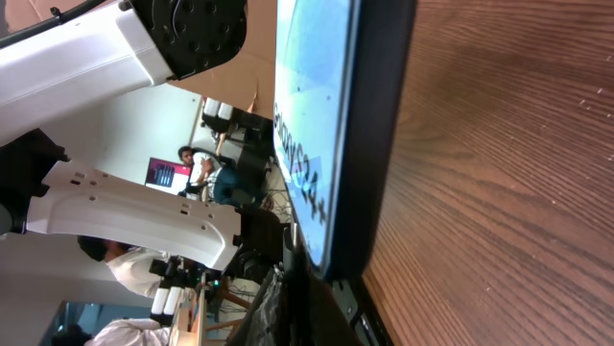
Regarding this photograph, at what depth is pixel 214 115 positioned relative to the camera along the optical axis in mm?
1475

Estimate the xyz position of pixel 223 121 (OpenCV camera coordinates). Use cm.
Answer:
(-38.7, -23.7, 148.4)

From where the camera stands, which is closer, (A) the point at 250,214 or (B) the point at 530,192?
(B) the point at 530,192

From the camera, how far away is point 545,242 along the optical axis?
21.8cm

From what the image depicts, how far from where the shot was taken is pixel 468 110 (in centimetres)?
30.9

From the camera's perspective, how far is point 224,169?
383.7cm

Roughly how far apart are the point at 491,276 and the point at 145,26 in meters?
0.31

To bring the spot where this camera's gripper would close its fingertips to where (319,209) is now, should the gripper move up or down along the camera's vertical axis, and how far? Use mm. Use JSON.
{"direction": "up", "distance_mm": 29}

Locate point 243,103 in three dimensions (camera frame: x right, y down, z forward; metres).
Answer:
(-0.175, -0.195, 0.893)

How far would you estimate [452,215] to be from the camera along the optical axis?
0.973 ft

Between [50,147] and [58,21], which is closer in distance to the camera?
[58,21]

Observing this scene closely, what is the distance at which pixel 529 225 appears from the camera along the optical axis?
0.758 feet

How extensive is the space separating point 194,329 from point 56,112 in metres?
1.74

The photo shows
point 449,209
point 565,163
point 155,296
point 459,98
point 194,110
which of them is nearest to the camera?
point 565,163

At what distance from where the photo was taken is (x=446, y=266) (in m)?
0.29

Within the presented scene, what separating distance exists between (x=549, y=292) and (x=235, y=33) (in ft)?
0.90

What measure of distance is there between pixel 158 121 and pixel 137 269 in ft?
8.94

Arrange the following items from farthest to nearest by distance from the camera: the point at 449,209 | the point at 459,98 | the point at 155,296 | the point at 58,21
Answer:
1. the point at 155,296
2. the point at 459,98
3. the point at 449,209
4. the point at 58,21

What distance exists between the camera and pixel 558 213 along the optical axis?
0.21 meters

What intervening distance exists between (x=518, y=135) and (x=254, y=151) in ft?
14.17

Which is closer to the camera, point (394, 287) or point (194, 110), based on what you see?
point (394, 287)

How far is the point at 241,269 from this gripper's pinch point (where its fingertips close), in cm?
29.4

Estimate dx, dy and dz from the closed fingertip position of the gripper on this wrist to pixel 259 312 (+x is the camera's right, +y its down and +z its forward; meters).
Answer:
(-0.009, -0.005, -0.029)

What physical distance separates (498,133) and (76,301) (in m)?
4.95

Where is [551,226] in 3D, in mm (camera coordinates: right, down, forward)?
(174, 39, 217)

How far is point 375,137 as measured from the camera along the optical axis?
0.04m

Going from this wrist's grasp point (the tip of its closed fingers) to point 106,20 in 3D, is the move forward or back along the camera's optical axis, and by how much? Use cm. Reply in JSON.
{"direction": "forward", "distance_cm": 9.4}
